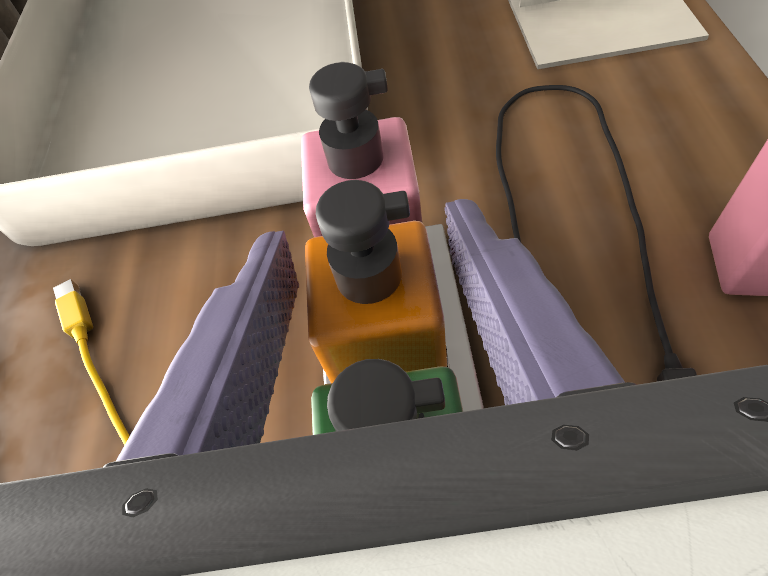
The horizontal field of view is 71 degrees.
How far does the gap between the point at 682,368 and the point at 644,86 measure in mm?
230

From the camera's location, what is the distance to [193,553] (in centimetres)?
6.4

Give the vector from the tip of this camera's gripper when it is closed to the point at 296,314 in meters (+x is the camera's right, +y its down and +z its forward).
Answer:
(-0.048, 0.033, 0.119)

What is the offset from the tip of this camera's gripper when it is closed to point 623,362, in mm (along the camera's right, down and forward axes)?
(132, 56, 78)

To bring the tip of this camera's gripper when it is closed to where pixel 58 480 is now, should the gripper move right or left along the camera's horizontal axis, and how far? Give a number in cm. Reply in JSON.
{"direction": "left", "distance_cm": 4.3}

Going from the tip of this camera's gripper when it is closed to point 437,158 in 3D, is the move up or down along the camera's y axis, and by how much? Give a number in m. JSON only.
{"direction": "up", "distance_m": 0.075}

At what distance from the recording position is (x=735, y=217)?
285 mm

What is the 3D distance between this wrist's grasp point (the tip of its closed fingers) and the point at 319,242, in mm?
25

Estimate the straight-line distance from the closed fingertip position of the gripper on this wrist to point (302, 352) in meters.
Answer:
0.125

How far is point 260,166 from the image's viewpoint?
0.340m

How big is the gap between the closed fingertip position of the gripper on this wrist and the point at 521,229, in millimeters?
163

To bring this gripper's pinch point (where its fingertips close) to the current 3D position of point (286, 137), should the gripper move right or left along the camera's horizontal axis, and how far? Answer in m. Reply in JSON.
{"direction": "left", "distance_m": 0.053}

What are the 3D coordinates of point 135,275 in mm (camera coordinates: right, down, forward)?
(-165, -8, 358)

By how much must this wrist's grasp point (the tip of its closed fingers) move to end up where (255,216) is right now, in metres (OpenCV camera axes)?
(-0.083, -0.033, 0.166)

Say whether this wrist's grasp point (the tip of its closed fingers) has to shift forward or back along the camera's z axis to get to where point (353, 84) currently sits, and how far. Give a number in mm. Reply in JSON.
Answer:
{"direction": "back", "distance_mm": 32}

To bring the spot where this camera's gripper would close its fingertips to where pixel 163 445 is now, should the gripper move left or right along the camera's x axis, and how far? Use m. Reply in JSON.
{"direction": "left", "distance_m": 0.035}

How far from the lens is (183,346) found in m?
0.134

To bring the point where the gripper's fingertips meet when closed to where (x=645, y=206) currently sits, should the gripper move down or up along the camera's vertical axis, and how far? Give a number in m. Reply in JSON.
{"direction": "up", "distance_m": 0.035}

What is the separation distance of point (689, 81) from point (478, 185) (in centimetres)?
18.0

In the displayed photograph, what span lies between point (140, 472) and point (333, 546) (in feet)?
0.110
